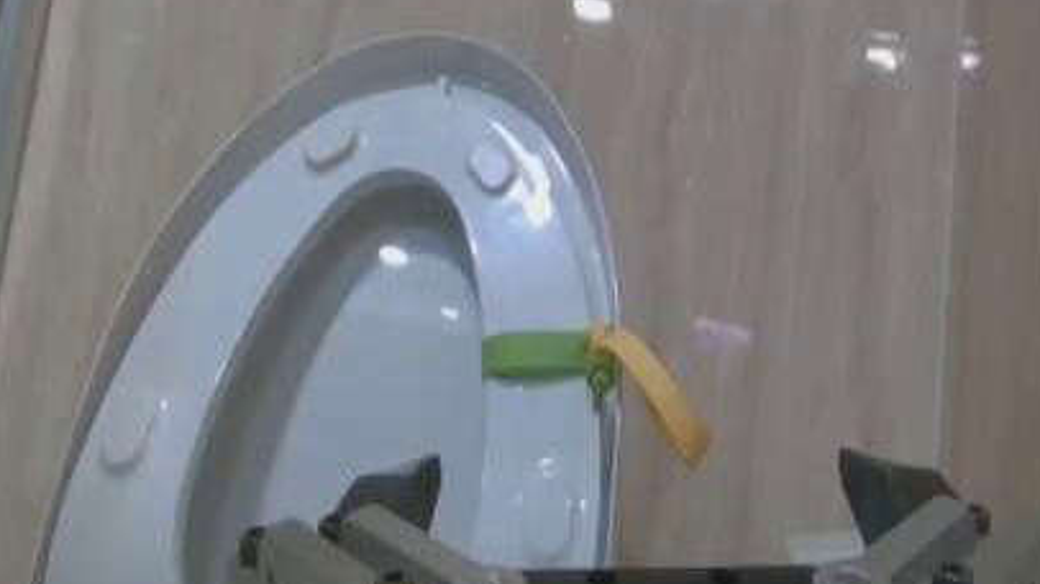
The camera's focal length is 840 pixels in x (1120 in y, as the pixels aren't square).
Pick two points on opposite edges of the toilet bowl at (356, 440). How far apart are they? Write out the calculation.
Physical span: about 35.8 cm
Edge pixels: (81, 413), (614, 466)
Span in the image = sqrt((614 - 81)^2 + (466 - 413)^2) = 536 px
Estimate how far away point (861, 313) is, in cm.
88.3
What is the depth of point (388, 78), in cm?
65.6
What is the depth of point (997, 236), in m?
0.763
